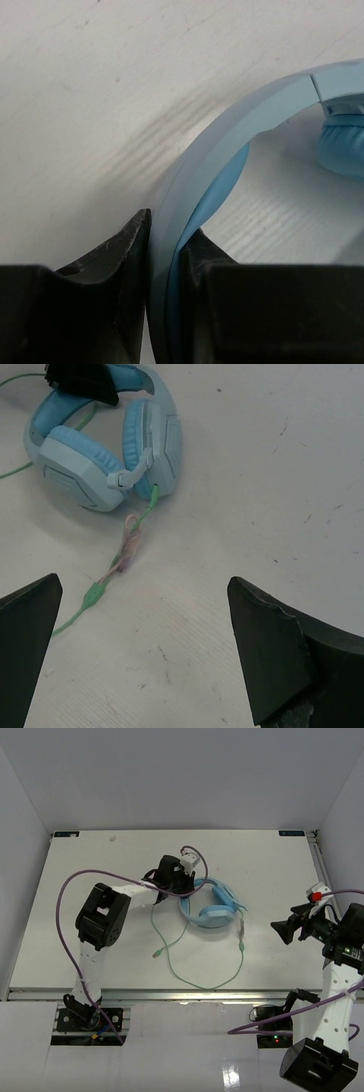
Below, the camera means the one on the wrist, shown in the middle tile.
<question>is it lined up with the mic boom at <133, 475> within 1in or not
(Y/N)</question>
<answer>N.</answer>
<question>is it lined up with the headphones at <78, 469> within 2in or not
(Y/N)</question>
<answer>N.</answer>
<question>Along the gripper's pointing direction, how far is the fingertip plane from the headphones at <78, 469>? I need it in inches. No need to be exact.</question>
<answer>Around 7in.</answer>
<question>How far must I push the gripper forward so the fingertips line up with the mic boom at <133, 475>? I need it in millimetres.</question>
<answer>Around 161mm.</answer>
